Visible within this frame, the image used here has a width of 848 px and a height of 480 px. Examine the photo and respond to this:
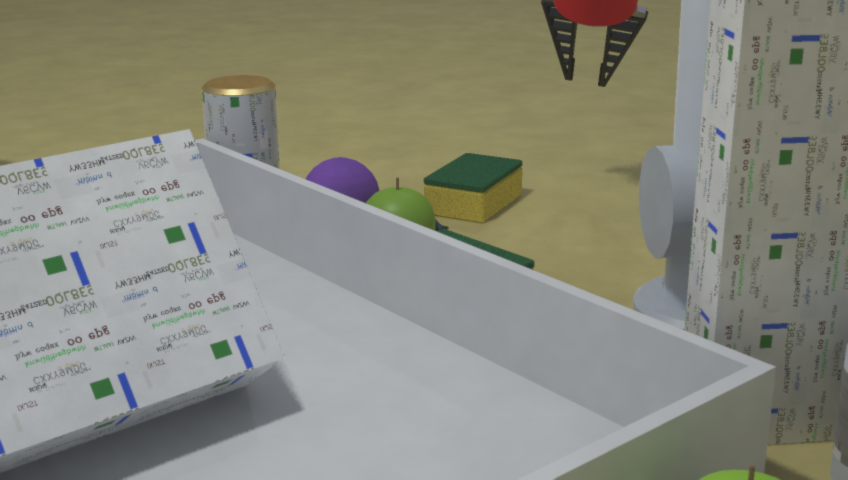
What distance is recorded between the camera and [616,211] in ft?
3.551

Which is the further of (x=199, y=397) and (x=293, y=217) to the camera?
(x=293, y=217)

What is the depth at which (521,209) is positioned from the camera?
108.9cm

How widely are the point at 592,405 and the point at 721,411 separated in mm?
135

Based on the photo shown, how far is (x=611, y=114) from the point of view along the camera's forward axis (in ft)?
4.660

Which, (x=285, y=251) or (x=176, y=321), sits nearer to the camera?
(x=176, y=321)

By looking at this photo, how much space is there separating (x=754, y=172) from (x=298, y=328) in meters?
0.356

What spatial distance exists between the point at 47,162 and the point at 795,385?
45.3 centimetres

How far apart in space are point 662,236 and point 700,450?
0.205 metres

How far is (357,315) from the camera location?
858 mm

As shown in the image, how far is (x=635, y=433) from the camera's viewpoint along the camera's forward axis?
553mm

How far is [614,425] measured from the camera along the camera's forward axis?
27.71 inches

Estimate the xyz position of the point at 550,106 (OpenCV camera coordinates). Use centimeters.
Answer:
(15.9, -16.7, 146.0)

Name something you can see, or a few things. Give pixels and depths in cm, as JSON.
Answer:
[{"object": "sponge", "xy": [474, 186], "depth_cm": 104.3}]

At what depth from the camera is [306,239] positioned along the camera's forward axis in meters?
0.932

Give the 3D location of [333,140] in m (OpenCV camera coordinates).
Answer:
(-0.102, -0.113, 1.318)

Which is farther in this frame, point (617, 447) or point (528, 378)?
point (528, 378)

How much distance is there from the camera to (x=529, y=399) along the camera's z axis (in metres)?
0.735
